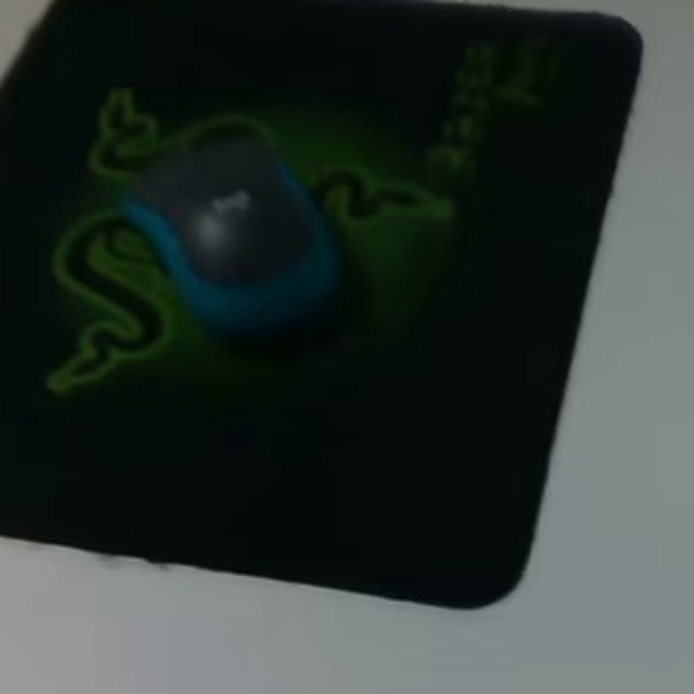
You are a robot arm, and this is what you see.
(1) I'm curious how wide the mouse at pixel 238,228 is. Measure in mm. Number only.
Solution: 54
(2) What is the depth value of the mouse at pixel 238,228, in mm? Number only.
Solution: 468
